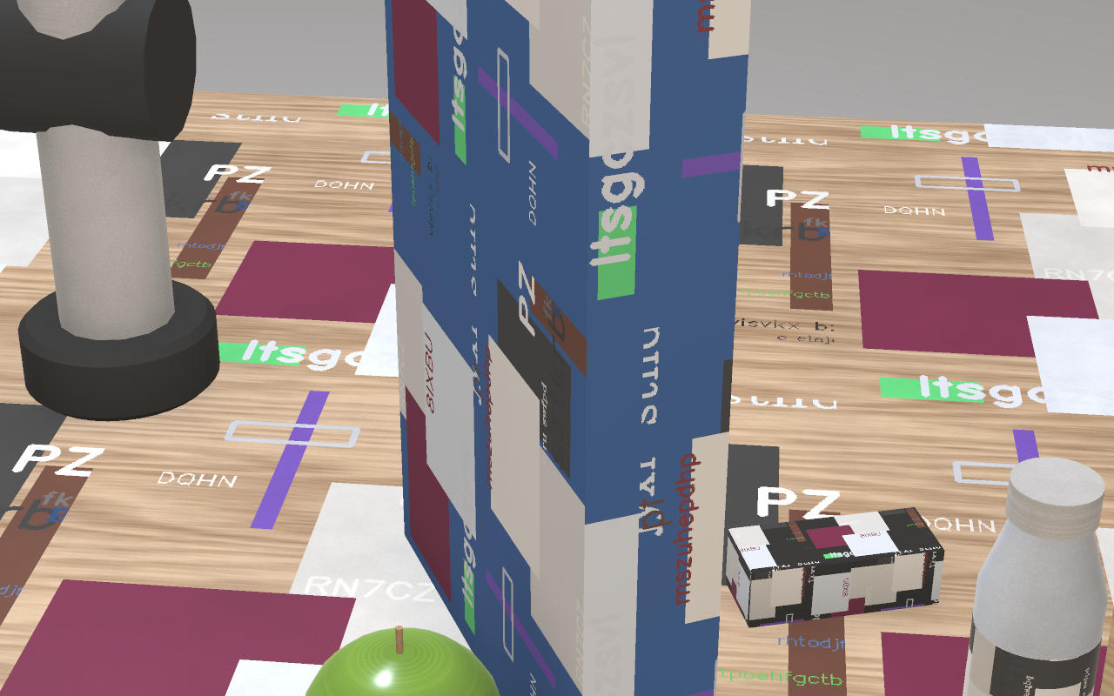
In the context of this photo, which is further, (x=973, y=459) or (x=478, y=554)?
(x=973, y=459)

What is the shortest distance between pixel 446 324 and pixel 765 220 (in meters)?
0.445

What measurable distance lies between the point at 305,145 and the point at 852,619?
572 mm

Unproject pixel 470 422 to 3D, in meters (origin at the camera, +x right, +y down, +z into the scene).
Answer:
(-0.032, 0.027, 0.741)

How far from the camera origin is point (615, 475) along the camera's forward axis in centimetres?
63.4

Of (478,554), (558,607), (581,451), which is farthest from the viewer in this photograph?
(478,554)

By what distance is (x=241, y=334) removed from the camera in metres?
1.032

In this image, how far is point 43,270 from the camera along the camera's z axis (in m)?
1.098

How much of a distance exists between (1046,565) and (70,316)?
498mm

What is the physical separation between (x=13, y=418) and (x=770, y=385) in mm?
363

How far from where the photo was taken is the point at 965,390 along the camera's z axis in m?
0.983

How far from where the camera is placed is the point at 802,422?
955 millimetres

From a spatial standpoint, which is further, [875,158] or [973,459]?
[875,158]

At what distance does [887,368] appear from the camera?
1003 millimetres

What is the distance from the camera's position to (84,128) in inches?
35.47

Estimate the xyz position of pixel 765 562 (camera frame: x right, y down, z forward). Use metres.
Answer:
(0.083, 0.085, 0.801)

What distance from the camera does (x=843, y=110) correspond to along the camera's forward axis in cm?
374.1
